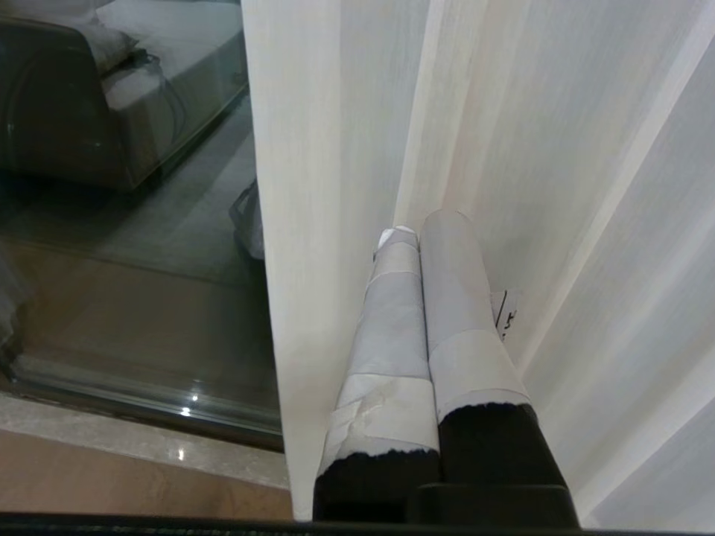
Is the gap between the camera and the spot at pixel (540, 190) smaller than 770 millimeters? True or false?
true

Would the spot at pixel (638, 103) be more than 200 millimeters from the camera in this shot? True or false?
true

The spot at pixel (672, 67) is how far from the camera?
332 millimeters

